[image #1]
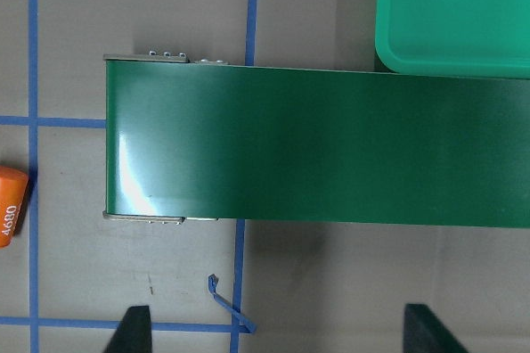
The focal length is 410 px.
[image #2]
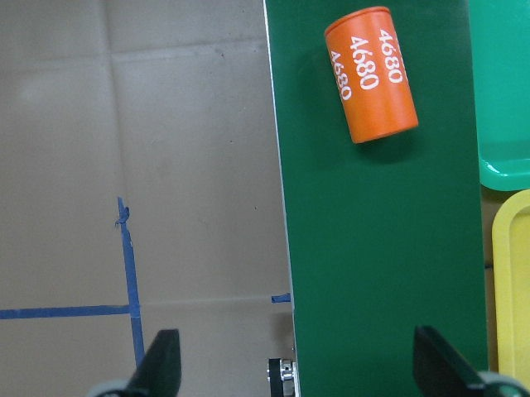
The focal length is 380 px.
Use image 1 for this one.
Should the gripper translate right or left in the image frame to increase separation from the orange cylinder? right
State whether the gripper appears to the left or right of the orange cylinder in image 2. left
